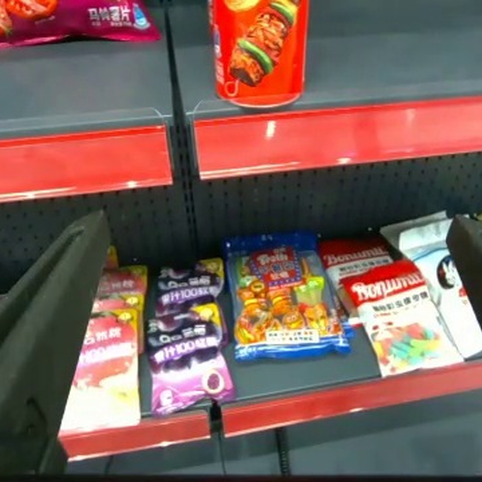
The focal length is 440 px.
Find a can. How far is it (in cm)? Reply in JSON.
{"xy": [259, 26], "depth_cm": 26.5}
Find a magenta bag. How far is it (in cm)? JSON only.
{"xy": [30, 22], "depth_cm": 39.2}
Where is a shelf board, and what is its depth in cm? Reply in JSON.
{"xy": [27, 122], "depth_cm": 28.0}
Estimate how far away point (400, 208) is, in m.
0.807
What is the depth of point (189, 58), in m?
0.369
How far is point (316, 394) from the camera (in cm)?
58.9
